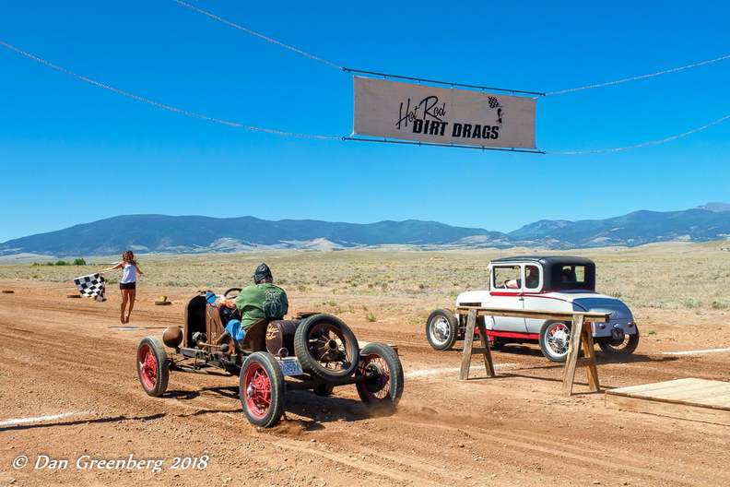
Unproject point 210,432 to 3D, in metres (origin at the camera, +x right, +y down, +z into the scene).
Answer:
(-1.69, 2.06, 6.71)

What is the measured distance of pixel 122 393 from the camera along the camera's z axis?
28.6 ft

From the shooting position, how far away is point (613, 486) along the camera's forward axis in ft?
16.3

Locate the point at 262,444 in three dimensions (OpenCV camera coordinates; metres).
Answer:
(-1.04, 2.03, 6.21)

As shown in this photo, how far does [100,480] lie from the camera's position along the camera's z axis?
534 cm

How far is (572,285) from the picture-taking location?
1260 cm

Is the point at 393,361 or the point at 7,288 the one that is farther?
the point at 7,288

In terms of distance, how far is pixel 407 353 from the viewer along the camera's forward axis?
1284cm

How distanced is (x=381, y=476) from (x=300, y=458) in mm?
868

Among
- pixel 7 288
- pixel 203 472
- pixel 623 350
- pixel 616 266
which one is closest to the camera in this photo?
pixel 203 472

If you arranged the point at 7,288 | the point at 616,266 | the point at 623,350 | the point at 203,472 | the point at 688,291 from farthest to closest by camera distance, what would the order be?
the point at 616,266 → the point at 7,288 → the point at 688,291 → the point at 623,350 → the point at 203,472

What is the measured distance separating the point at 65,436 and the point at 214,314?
7.93ft

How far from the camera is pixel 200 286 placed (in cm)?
4119

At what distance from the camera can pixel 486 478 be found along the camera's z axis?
17.0 feet

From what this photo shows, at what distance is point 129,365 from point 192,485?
6.48 m

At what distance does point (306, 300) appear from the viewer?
27906 mm

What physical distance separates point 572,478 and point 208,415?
4.33 metres

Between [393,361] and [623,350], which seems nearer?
[393,361]

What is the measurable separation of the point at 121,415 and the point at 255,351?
5.97 feet

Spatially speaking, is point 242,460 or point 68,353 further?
point 68,353

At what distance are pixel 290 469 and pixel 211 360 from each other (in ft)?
10.5

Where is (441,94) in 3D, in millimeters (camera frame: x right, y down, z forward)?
(1848, -3618, 14930)

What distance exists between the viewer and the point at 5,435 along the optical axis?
668 centimetres
